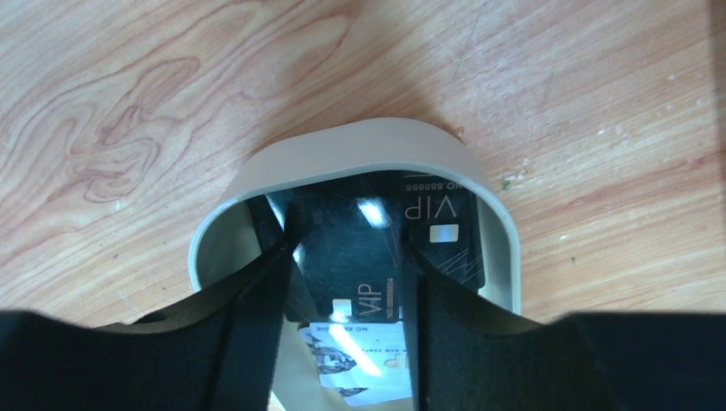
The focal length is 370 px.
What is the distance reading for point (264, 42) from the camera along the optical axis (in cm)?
11.9

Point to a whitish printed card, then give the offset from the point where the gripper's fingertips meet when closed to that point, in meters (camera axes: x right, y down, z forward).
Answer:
[364,360], offset (0.008, 0.062, 0.042)

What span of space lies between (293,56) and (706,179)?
162mm

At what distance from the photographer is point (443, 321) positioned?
73 mm

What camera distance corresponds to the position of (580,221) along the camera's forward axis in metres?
0.15

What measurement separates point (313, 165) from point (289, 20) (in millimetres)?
51

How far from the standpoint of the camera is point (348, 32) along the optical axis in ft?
0.38

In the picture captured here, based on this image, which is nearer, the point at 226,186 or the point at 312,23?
the point at 312,23

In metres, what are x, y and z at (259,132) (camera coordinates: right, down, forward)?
(-0.037, -0.026, 0.136)

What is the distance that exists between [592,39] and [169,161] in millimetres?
155

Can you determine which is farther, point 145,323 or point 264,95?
point 264,95

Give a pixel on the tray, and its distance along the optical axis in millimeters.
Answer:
(360, 141), 108 millimeters

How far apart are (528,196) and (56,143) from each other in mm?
186

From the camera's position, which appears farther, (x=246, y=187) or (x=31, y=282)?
(x=31, y=282)

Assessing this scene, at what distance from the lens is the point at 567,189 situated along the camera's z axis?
14.5 centimetres

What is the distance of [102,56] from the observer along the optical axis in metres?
0.12

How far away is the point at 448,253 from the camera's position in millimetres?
150

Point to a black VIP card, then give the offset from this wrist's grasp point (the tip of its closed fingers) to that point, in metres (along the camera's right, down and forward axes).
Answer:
[342, 218], offset (-0.001, -0.014, -0.006)

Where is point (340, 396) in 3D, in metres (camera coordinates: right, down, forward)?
(-0.011, 0.111, 0.212)

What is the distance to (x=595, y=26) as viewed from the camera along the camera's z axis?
0.371 ft
